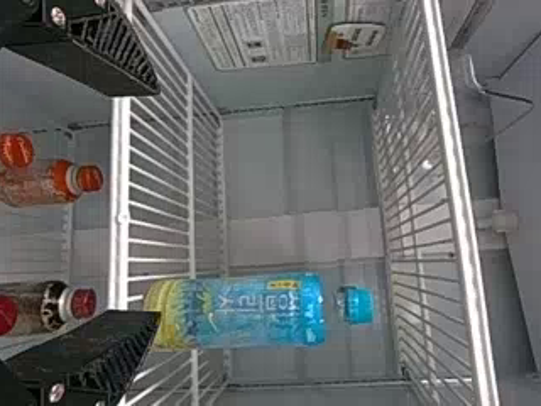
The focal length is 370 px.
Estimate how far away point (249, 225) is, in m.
0.642
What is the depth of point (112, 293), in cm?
29.8
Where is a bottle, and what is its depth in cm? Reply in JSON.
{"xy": [29, 308], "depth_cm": 45.5}
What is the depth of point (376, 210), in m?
0.623
